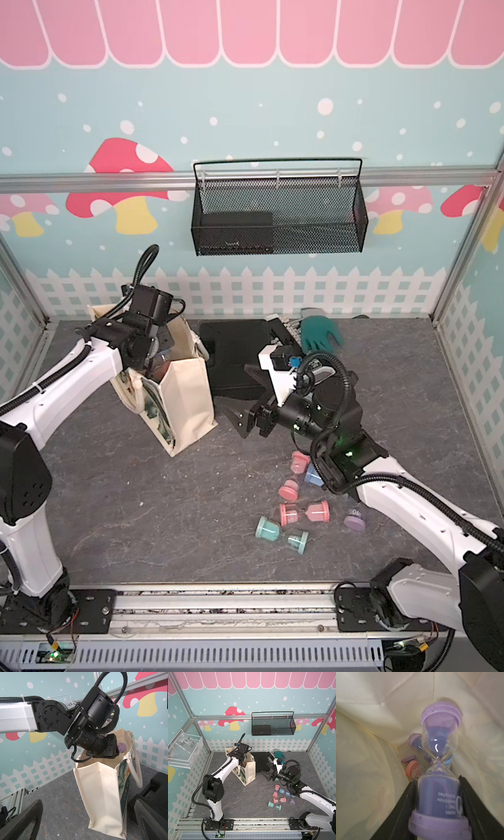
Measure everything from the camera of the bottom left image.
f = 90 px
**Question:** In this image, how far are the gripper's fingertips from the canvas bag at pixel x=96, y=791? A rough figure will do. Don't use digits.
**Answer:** nineteen centimetres

